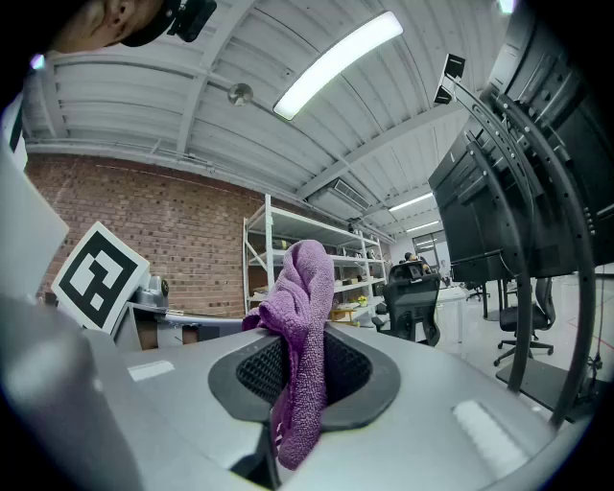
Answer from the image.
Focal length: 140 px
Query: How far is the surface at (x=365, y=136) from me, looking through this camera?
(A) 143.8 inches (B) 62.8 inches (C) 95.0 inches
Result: B
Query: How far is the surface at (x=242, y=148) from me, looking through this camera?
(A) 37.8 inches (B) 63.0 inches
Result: B
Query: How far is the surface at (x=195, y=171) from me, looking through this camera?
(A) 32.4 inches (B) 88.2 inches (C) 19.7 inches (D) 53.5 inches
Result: D
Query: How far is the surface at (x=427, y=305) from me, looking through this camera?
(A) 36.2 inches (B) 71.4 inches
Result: A
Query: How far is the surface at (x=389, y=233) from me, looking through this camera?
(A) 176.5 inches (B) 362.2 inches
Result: A
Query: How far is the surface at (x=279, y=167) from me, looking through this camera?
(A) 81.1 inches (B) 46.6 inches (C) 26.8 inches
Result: A
